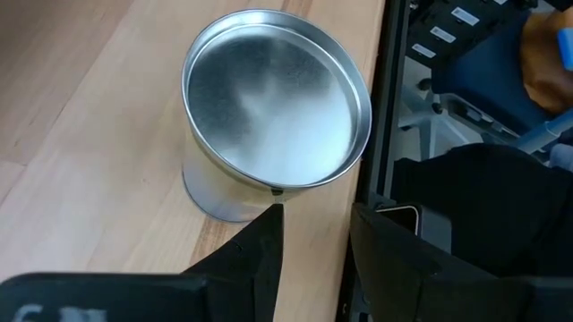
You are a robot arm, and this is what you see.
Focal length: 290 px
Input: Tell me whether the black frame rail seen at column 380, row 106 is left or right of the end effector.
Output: Right.
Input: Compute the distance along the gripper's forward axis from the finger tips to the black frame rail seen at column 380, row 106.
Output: 5.9 in.
